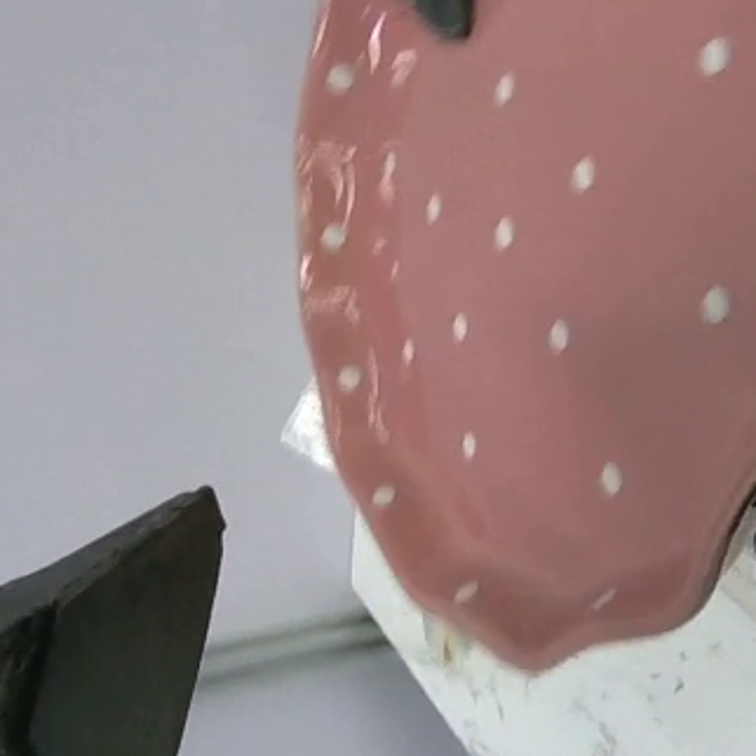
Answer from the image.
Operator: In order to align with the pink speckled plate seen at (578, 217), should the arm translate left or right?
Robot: The answer is right.
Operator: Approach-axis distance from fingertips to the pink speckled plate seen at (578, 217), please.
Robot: 7.2 cm from the fingertips.
